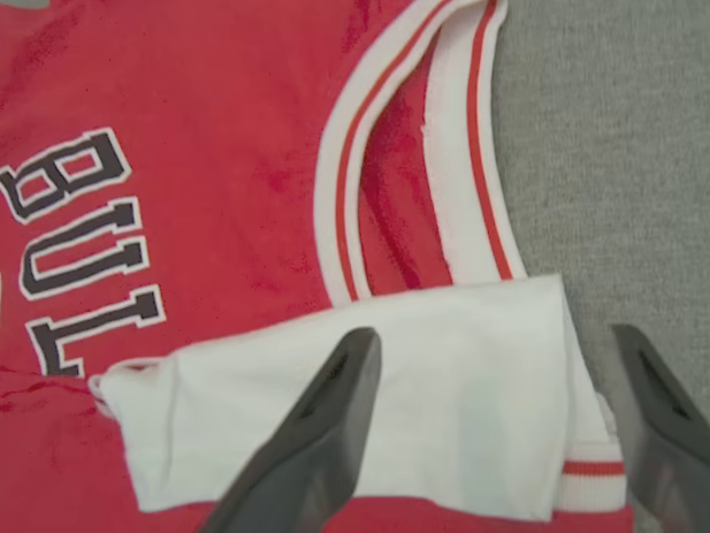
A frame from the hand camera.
Question: what's the real distance pixel [379, 288] to pixel [426, 185]
Use millimetres.
Answer: 37 millimetres

Question: In terms of distance from the camera, does pixel [29, 263] exceed pixel [231, 313]? Yes or no?
Answer: Yes

Question: Pixel [601, 241]: more than 250 millimetres from the lens or not? Yes or no?
Answer: No

Question: distance from camera to pixel [373, 502]? Use millimetres.
Answer: 165 millimetres

Question: Guess how far pixel [426, 185] is from the lens. Use millimetres.
Answer: 183 millimetres

Question: Work out how far pixel [494, 7] is from the camera's viewpoint. Use millimetres.
Answer: 192 millimetres

Question: Roughly how far is pixel [494, 7] from pixel [601, 241] in the actual scene? Use millimetres.
Answer: 90 millimetres

